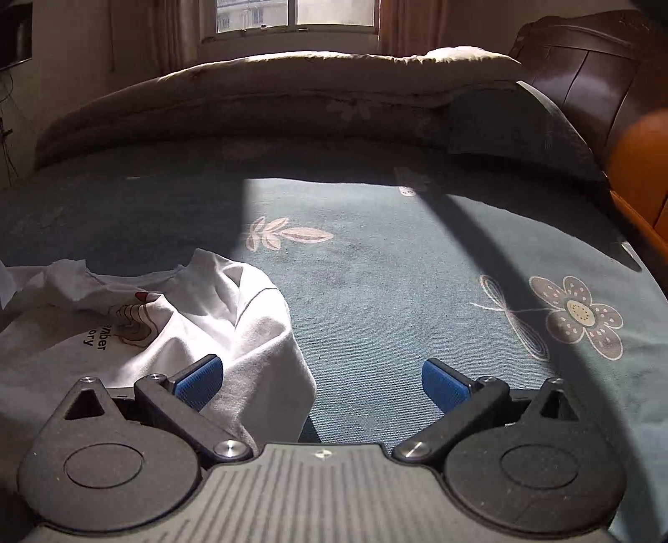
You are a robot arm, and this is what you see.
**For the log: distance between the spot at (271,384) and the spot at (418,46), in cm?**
230.9 centimetres

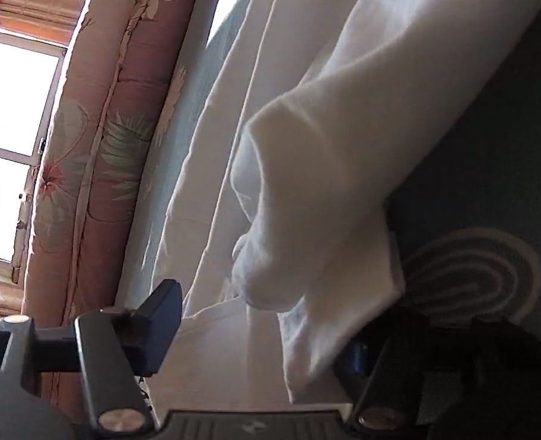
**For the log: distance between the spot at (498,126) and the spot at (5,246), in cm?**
262.0 centimetres

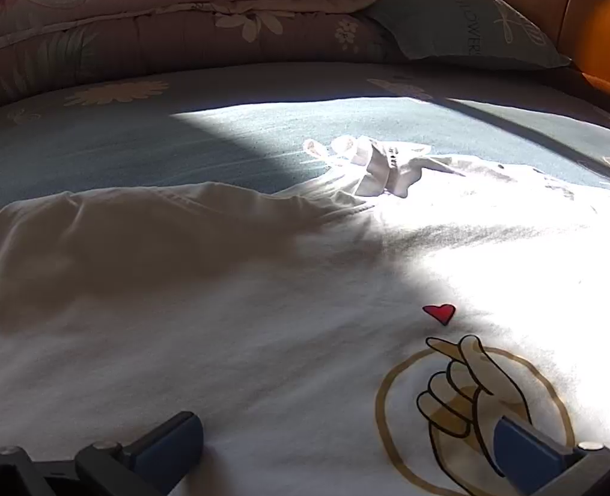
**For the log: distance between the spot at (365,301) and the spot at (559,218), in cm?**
18.0 centimetres

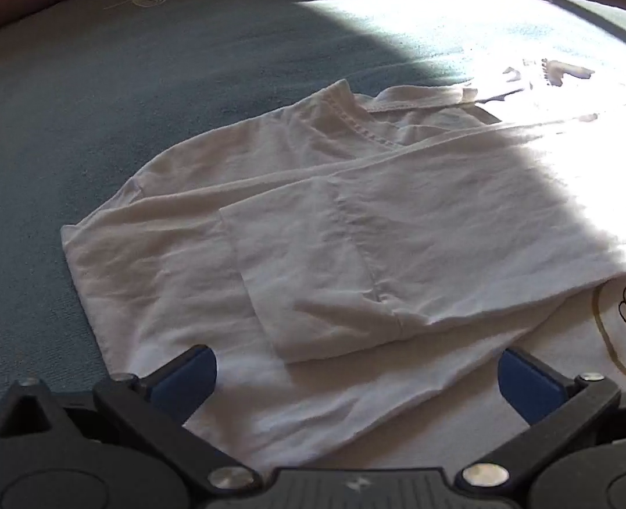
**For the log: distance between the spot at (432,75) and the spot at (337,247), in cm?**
18.0 centimetres

